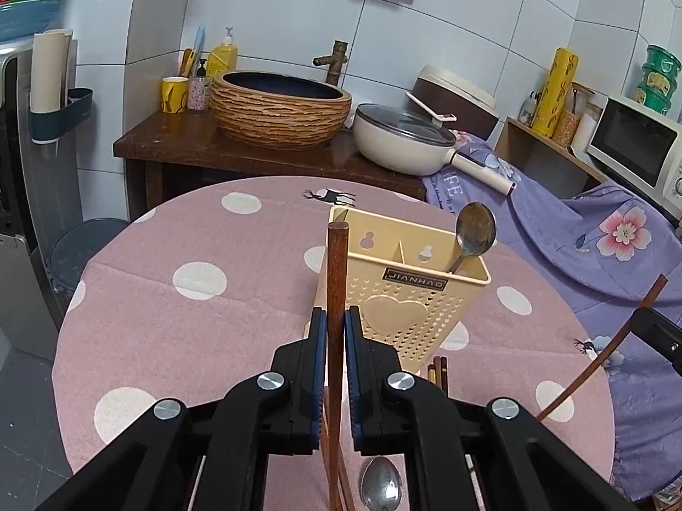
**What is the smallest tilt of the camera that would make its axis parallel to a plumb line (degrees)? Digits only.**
54

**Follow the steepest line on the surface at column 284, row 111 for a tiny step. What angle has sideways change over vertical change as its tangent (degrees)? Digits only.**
4

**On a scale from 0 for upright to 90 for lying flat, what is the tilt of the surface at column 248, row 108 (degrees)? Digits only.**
7

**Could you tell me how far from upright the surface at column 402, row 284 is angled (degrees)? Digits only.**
2

